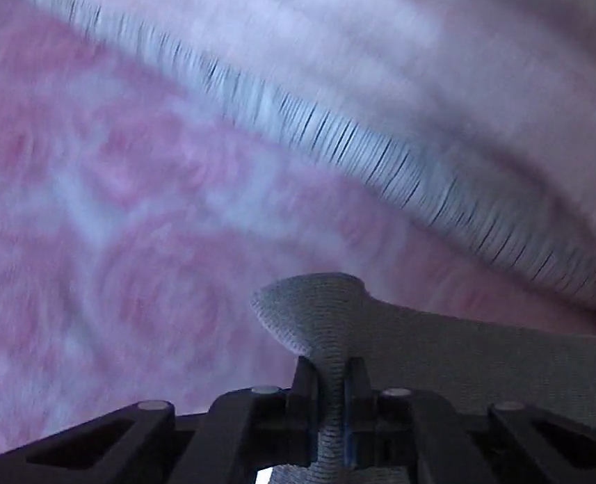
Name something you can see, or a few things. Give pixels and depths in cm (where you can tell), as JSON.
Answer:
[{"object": "pink rose-patterned fleece blanket", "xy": [1, 215], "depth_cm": 35.2}, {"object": "grey knitted garment", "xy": [592, 376]}]

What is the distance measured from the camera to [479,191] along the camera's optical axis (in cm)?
48.4

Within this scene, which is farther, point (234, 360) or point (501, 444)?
point (234, 360)

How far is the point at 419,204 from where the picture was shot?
517 mm

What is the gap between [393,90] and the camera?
442 mm

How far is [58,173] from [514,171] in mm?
399

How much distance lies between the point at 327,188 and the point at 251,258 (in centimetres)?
12.1

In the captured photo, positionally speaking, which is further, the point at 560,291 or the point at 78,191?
the point at 560,291

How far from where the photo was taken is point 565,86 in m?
0.372

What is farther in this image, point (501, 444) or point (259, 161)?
point (259, 161)

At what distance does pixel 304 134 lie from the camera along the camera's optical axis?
50.4 cm

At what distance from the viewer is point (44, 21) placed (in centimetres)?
47.6

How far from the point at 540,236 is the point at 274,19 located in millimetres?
331

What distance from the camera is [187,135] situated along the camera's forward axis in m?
0.472

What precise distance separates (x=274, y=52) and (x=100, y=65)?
17.6cm

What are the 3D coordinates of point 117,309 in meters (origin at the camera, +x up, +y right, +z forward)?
(-0.047, -0.128, 0.356)

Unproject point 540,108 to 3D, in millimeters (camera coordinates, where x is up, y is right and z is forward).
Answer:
(110, 197, 390)

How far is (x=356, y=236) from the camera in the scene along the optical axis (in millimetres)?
488
